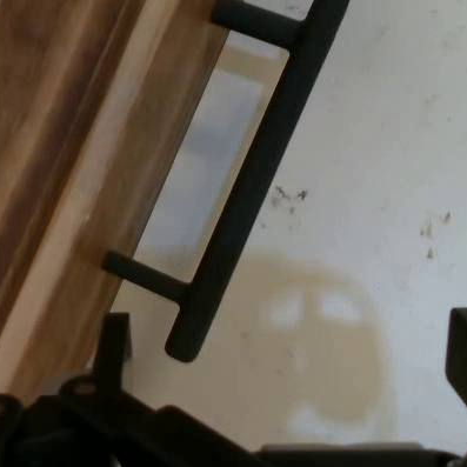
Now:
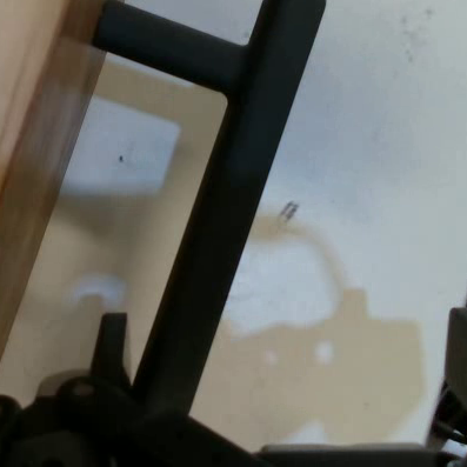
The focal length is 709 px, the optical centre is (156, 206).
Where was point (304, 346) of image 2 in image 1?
out of view
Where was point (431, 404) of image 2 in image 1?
out of view
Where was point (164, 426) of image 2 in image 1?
on the gripper
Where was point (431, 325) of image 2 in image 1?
out of view
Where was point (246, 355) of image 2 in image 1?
out of view
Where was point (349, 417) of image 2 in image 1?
out of view
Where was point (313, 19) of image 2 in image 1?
moved
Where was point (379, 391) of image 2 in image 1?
out of view
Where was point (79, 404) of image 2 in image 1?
on the gripper
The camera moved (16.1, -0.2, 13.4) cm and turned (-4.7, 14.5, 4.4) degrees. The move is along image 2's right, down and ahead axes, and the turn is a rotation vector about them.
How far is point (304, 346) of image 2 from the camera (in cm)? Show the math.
Same point in image 1: out of view, so can't triangulate
Depth by eye ~ 25.6 cm
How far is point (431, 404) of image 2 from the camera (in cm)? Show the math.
Same point in image 1: out of view, so can't triangulate
Depth by eye ~ 25.8 cm
